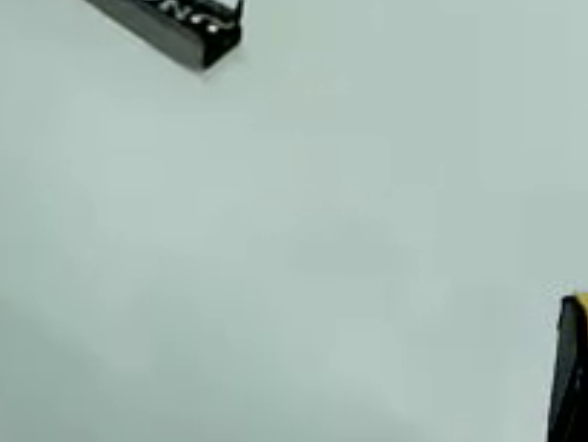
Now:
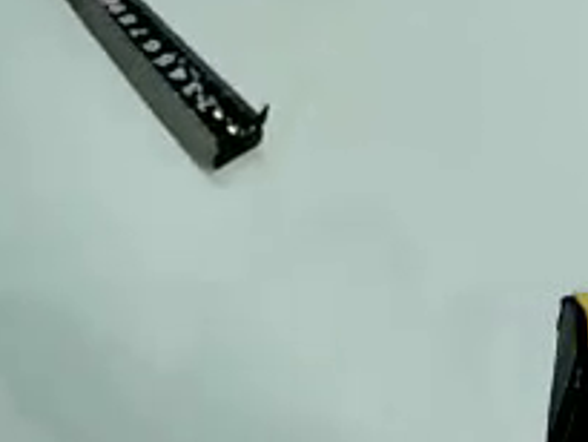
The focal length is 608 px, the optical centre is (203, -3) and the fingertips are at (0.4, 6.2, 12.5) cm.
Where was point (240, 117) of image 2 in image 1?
[218, 15]
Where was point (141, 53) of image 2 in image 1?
out of view
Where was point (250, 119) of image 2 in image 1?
[228, 16]
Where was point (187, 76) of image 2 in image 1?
out of view
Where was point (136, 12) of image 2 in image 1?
out of view
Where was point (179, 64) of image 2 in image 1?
out of view
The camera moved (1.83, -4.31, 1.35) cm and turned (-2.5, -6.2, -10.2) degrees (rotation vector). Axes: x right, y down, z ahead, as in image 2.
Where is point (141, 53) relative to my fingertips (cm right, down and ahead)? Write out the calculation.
In image 1: out of view, so can't triangulate
Estimated depth ≈ 26.0 cm
Right of the camera = (x − centre x) × depth ÷ focal length = (141 − 203) × 26.0 ÷ 608 = -2.7 cm
Down from the camera = (y − centre y) × depth ÷ focal length = (53 − (-3)) × 26.0 ÷ 608 = 2.4 cm
Offset = (right, down, depth) − fingertips = (-2.7, 2.4, 26.0) − (0.4, 6.2, 12.5) = (-3.1, -3.8, 13.5) cm
Between the fingers? no
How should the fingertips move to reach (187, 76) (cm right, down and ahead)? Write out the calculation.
In image 1: out of view, so can't triangulate
Estimated depth ≈ 25.3 cm
Right of the camera = (x − centre x) × depth ÷ focal length = (187 − 203) × 25.3 ÷ 608 = -0.7 cm
Down from the camera = (y − centre y) × depth ÷ focal length = (76 − (-3)) × 25.3 ÷ 608 = 3.3 cm
Offset = (right, down, depth) − fingertips = (-0.7, 3.3, 25.3) − (0.4, 6.2, 12.5) = (-1.1, -2.9, 12.8) cm
Between the fingers? no
